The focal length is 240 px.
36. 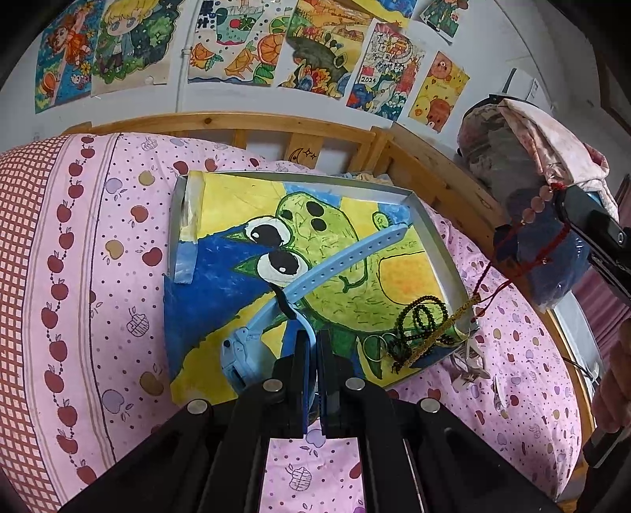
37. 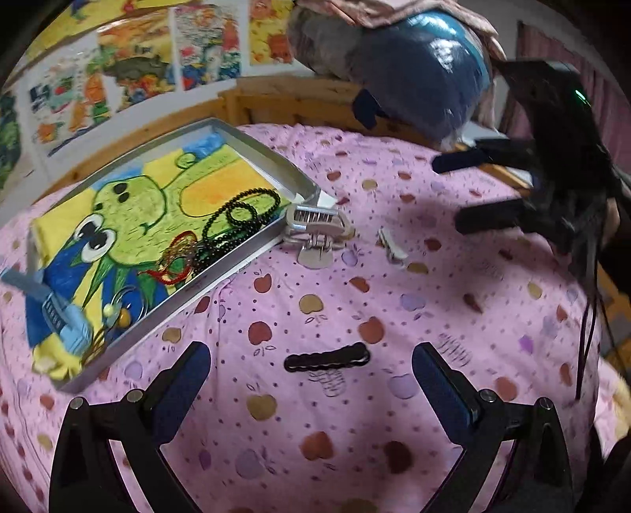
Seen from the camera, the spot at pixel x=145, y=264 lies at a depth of 8.2 in.
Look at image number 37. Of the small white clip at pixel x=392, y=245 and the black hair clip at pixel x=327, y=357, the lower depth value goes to the black hair clip.
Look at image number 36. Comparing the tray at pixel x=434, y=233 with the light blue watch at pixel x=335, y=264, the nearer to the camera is the light blue watch.
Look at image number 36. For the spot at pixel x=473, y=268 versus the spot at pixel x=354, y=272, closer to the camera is the spot at pixel x=354, y=272.
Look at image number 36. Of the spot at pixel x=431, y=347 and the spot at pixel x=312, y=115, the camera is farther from the spot at pixel x=312, y=115.
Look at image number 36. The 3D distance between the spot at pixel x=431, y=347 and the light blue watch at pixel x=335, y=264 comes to 8.2 in.
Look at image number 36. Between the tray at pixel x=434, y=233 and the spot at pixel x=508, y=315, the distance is 8.3 in.
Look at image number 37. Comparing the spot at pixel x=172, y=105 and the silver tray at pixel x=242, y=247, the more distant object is the spot at pixel x=172, y=105.
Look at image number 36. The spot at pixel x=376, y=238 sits 4.9 in from the camera.
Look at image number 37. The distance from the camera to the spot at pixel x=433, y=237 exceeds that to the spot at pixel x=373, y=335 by 2.6 in.
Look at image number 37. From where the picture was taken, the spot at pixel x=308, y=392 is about 5.7 in away.
